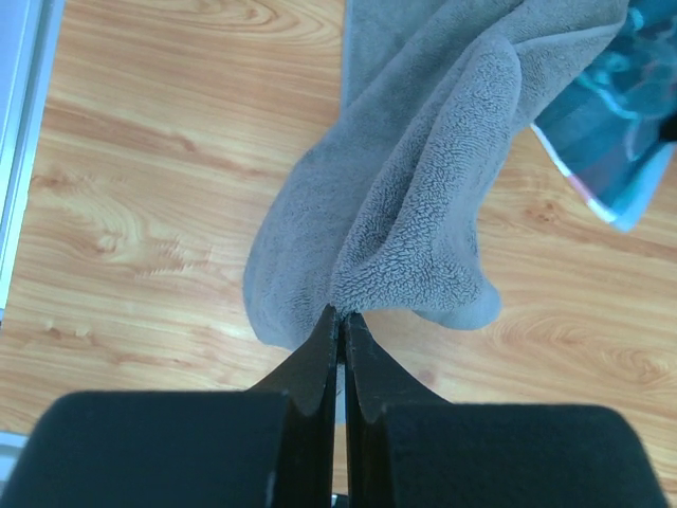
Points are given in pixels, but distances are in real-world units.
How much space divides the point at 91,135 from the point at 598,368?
46.3 centimetres

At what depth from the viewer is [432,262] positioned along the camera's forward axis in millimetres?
152

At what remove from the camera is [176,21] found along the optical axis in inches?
12.51

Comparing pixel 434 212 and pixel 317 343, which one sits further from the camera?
pixel 434 212

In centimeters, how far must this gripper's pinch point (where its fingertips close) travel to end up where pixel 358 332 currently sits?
3.6

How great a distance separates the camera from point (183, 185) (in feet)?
1.070

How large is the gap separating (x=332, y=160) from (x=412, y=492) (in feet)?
0.970

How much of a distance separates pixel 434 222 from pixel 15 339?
0.353 meters

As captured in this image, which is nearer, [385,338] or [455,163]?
[455,163]

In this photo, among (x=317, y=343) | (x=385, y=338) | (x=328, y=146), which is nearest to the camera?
(x=317, y=343)

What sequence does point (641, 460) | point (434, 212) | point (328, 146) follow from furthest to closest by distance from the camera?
point (328, 146)
point (434, 212)
point (641, 460)

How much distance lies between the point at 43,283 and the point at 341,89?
0.927 feet

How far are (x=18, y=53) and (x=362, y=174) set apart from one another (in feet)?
1.028

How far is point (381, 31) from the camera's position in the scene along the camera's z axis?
32.3 centimetres

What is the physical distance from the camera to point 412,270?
0.488ft

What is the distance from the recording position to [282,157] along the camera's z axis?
329 mm

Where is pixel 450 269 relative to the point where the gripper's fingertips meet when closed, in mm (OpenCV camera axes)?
(40, -16, 7)

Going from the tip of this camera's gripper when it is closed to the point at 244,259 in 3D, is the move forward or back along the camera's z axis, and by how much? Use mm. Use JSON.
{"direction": "forward", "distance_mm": 184}

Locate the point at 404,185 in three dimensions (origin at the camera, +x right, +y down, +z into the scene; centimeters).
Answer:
(2.4, -2.9, 16.8)

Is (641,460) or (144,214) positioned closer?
(641,460)

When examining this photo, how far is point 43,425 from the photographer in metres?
0.032

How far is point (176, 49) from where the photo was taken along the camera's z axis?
319 mm

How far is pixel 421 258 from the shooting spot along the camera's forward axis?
15.0cm

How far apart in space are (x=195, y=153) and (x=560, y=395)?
368mm

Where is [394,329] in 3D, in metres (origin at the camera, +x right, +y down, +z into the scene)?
(0.040, 0.060, 0.344)

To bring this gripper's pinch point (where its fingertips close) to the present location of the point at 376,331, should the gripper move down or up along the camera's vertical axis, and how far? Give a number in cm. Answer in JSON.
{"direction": "down", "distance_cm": 4.2}

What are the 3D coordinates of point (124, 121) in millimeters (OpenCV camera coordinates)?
(-173, -106, 320)
